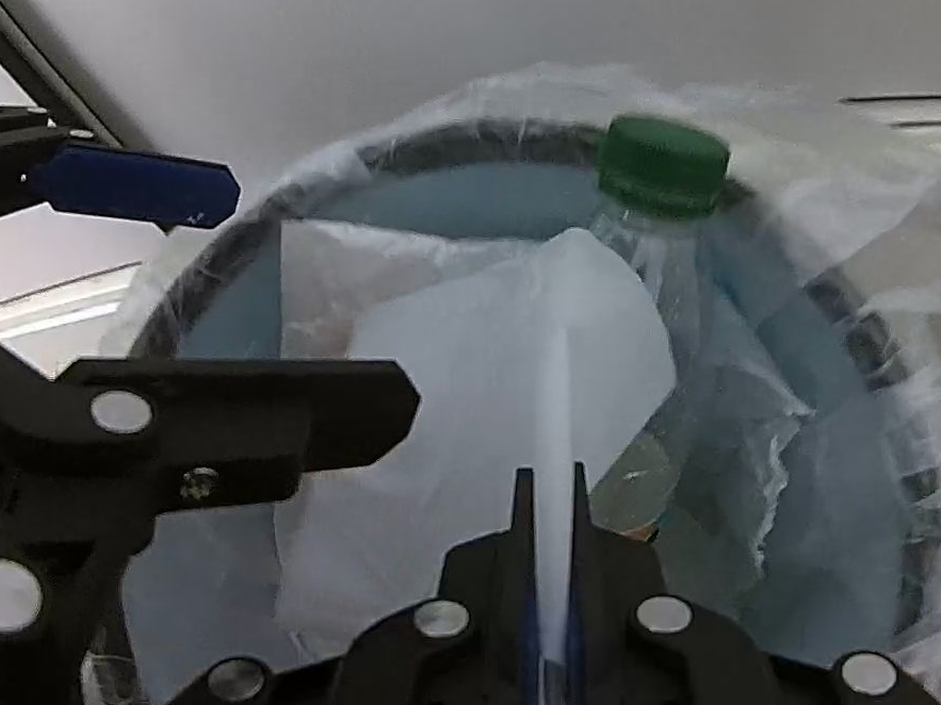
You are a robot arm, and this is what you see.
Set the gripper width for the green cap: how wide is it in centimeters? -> 3 cm.
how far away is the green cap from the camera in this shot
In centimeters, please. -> 15 cm.
